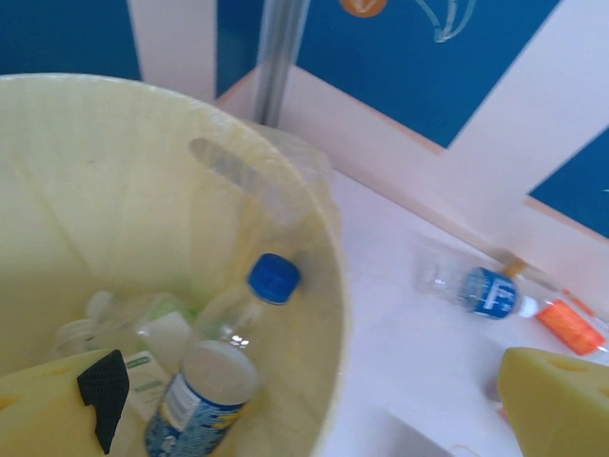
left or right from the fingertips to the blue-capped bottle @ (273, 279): Left
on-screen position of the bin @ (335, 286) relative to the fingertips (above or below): Above
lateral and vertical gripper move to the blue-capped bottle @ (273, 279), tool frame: 0.9 in left and 2.2 in down
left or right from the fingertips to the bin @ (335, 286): Right
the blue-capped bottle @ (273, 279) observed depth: 9.0 in
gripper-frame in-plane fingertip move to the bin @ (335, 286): 0.5 in right and 1.4 in down
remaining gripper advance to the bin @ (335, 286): 3.5 in
